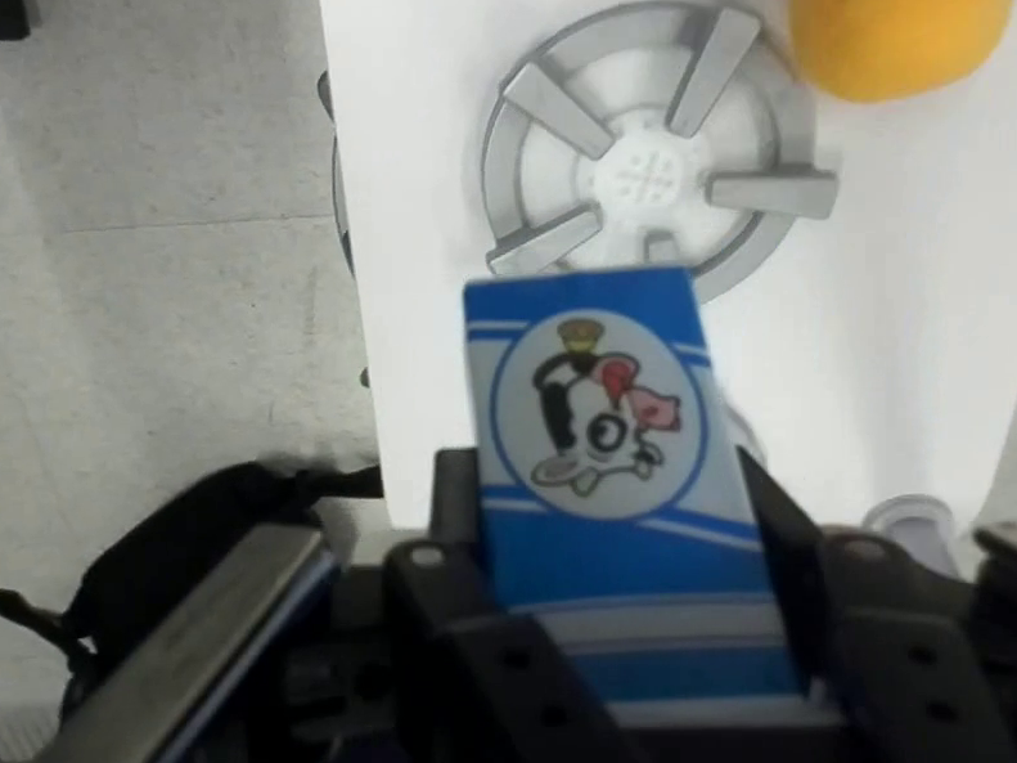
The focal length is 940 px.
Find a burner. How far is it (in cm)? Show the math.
Pixel: (653, 120)
Edge pixels: (491, 125), (814, 168)
Size in the image = √((814 − 491)² + (168 − 125)²) = 326 px
Real size ≈ 13.0 cm
Depth = focal length × real size / size in the image = 940 × 13.0 / 326 = 37.5 cm
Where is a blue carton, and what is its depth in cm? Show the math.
Pixel: (624, 553)
Edge pixels: (482, 532), (739, 467)
Size in the image = √((739 − 482)² + (532 − 467)²) = 265 px
Real size ≈ 3.9 cm
Depth = focal length × real size / size in the image = 940 × 3.9 / 265 = 13.8 cm
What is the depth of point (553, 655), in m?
0.096
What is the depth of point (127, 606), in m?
1.067
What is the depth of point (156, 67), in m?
0.840
